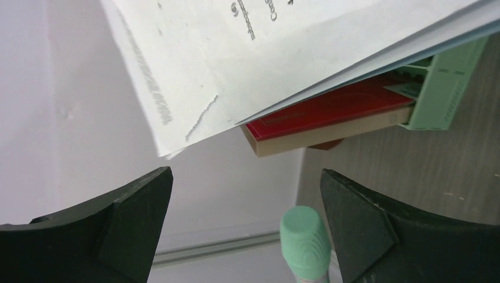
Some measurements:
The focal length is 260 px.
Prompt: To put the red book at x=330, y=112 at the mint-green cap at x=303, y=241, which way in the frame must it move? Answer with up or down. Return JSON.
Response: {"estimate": "down"}

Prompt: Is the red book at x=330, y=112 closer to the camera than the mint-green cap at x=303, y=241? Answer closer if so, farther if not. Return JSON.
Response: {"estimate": "farther"}

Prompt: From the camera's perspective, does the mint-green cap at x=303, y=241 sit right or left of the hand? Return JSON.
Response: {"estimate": "right"}

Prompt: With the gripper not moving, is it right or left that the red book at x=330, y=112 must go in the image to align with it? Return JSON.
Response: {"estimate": "left"}

